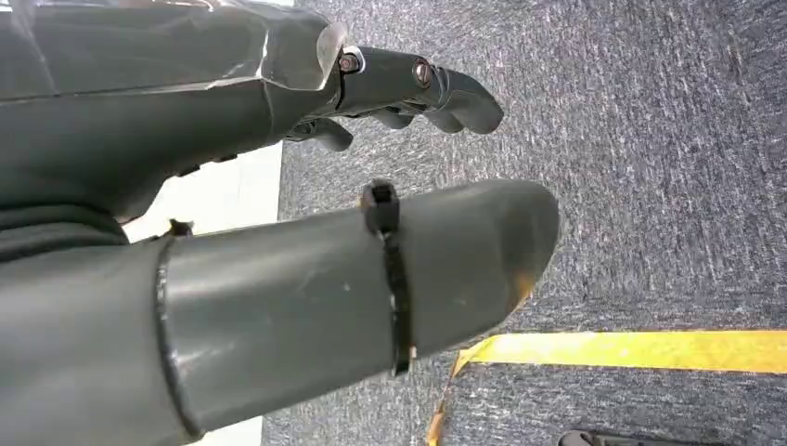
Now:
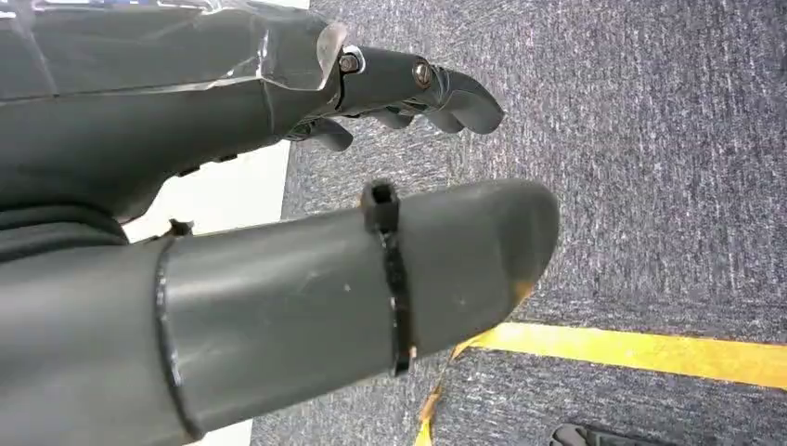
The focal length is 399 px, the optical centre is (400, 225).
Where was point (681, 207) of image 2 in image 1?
[656, 205]
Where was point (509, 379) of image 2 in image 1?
[510, 391]
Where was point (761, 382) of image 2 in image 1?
[752, 368]
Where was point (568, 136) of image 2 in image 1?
[543, 147]
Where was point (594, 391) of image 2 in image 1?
[594, 395]
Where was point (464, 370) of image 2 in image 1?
[466, 387]
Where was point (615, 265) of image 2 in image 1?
[601, 267]
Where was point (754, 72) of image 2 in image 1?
[707, 74]
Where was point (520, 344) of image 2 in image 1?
[518, 355]
